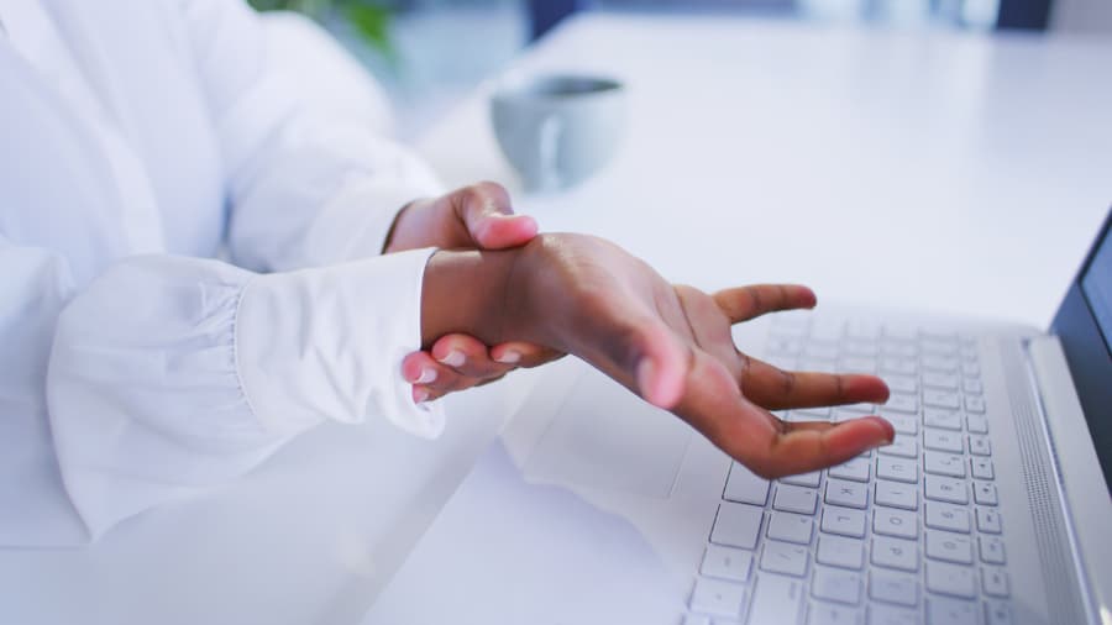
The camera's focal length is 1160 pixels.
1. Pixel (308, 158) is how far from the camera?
75.1 cm
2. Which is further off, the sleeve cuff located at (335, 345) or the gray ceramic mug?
the gray ceramic mug
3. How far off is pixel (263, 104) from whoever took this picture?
80.4 cm
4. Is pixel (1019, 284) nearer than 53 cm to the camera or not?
no
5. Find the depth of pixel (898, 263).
73.3 cm
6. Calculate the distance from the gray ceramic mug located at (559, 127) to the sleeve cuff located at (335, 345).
32.9 cm
